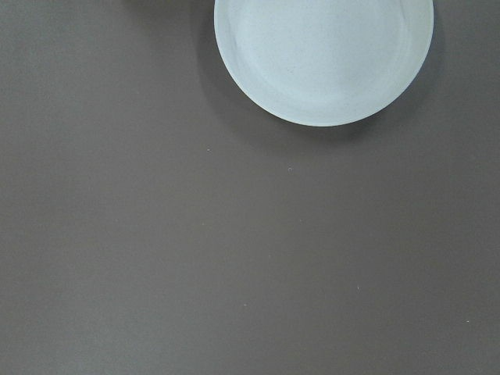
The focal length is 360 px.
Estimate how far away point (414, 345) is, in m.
0.348
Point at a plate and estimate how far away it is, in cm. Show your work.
Location: (322, 62)
Opposite edges: (224, 63), (423, 63)
Span in pixels = 423 − 224 = 199 px
Real span ≈ 18.4 cm
Distance from the camera = focal length × real span ÷ span in pixels = 360 × 18.4 ÷ 199 = 33.3 cm
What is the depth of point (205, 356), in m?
0.353
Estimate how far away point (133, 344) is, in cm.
35.6
